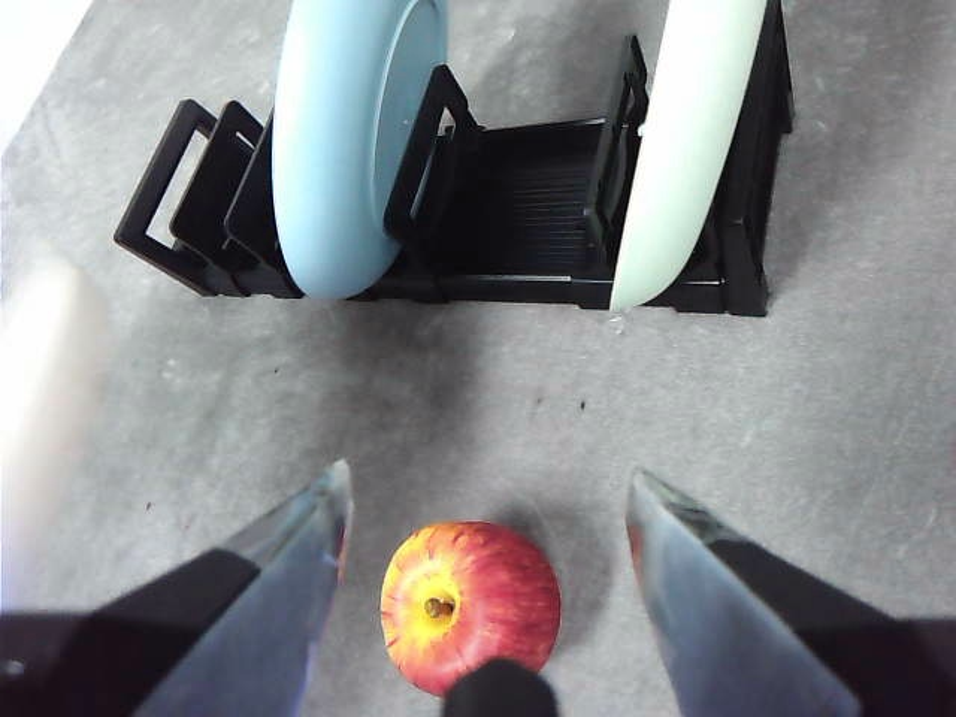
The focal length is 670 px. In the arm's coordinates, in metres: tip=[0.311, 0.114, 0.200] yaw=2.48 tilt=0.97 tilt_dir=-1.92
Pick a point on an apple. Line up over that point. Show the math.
Apple: at (469, 590)
Spot straight below the gripper: (666, 630)
Gap right in the image ~ -0.062 m
Gap up in the image ~ 0.008 m
Image right, in the arm's axes = (cos(yaw), sin(yaw)) = (cos(2.48), sin(2.48)) = (-0.789, 0.614)
Image up, in the arm's axes = (-sin(yaw), cos(yaw)) = (-0.614, -0.789)
Move = gap right * image right + gap up * image up = -0.062 * (-0.789, 0.614) + 0.008 * (-0.614, -0.789) = (0.044, -0.044) m
Goal = tip + move = (0.311, 0.114) + (0.044, -0.044) = (0.355, 0.070) m
Distance to move = sqrt(0.044**2 + (-0.044)**2) = 0.062 m
Lined up before the move (within 0.02 m)? 0.062 >= 0.02, so no
